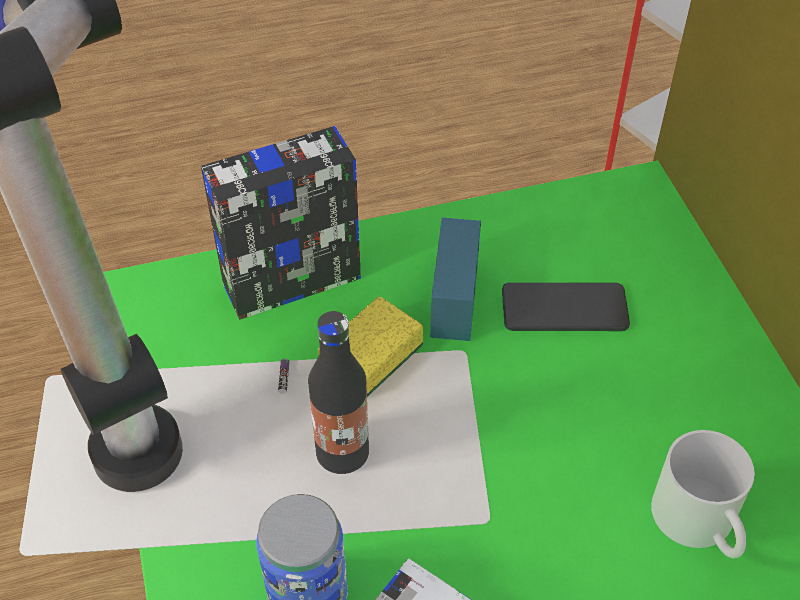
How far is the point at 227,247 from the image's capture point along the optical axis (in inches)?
50.22

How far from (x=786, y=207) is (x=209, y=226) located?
1.526 metres

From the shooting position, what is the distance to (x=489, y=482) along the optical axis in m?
1.230

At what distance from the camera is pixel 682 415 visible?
1287 mm

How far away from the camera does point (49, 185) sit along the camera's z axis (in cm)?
98.0

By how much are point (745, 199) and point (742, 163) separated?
0.144 ft

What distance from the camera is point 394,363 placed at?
4.304ft

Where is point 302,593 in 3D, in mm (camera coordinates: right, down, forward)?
(-92, 277, 1051)

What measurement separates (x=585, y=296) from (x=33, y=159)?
0.706 m

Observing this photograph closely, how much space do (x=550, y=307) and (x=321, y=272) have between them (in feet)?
0.940

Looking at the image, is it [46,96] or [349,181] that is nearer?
[46,96]

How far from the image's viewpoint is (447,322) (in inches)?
52.46

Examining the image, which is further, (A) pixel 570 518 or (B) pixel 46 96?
(A) pixel 570 518

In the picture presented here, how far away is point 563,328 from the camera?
4.463ft

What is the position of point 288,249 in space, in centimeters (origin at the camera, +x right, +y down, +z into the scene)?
(-13.2, -6.0, 132.2)

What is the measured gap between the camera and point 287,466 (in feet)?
4.076

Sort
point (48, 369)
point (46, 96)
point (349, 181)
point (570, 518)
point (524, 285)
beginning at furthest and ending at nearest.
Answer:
1. point (48, 369)
2. point (524, 285)
3. point (349, 181)
4. point (570, 518)
5. point (46, 96)
